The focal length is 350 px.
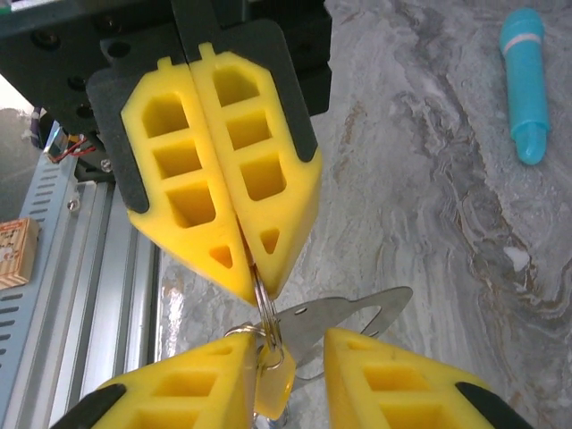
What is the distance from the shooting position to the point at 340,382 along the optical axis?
0.221ft

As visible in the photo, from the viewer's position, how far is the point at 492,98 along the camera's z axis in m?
0.395

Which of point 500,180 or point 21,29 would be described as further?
point 500,180

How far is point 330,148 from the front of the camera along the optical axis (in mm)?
362

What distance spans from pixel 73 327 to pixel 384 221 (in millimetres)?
267

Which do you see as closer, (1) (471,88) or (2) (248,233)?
(2) (248,233)

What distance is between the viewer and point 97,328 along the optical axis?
0.875ft

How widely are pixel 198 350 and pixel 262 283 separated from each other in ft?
0.069

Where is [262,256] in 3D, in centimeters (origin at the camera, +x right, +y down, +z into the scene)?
(-0.6, 1.0, 8.5)

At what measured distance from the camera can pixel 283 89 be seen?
9.0cm

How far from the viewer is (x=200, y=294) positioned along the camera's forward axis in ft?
0.909

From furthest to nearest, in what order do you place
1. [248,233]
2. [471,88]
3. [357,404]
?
[471,88]
[248,233]
[357,404]

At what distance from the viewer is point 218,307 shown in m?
0.270

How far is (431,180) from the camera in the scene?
33.2 cm

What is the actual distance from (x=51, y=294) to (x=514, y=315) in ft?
1.191

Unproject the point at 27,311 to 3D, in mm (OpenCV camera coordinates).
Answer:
(-208, 77, 276)

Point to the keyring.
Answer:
(265,302)

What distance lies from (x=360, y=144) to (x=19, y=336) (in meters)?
0.342
